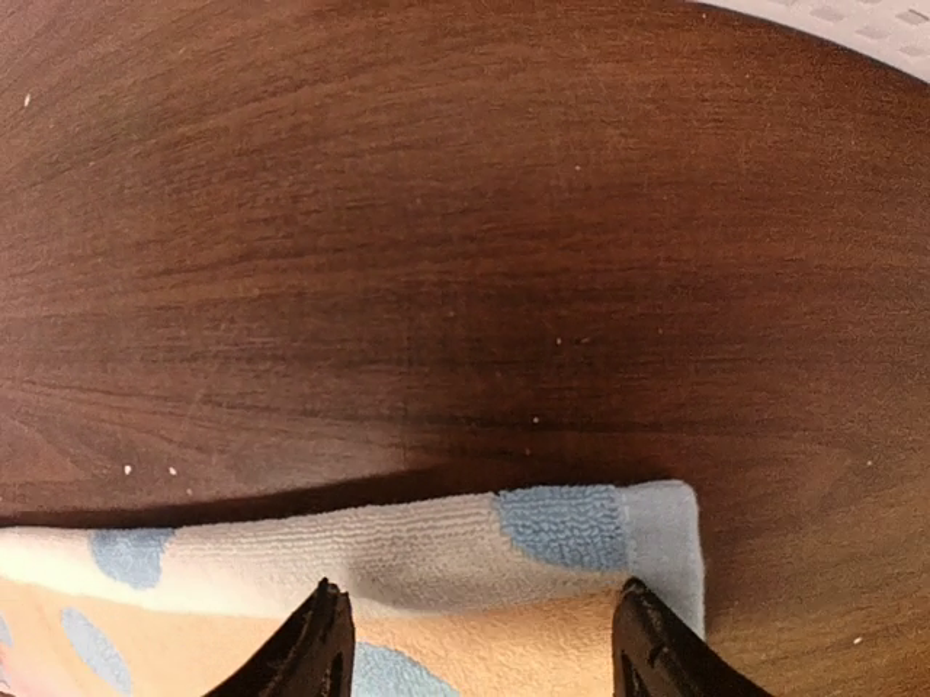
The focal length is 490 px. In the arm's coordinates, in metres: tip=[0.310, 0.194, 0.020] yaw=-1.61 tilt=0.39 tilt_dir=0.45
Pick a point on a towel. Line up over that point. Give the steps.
Towel: pixel (483, 594)
Going straight down, the gripper lands at: (486, 592)
Offset right in the image ≈ -0.001 m
Offset up in the image ≈ -0.001 m
Image right, in the arm's axes = (cos(yaw), sin(yaw)) = (cos(-1.61), sin(-1.61)) = (-0.039, -0.999)
Image up, in the arm's axes = (-sin(yaw), cos(yaw)) = (0.999, -0.039)
Move = offset right · image right + offset up · image up = -0.001 · (-0.039, -0.999) + (-0.001) · (0.999, -0.039) = (-0.001, 0.001) m
Goal = tip + move = (0.310, 0.194) + (-0.001, 0.001) = (0.309, 0.195) m
Distance to move = √((-0.001)² + 0.001²) = 0.001 m
Already lined up (within 0.02 m)? 0.001 < 0.02, so yes
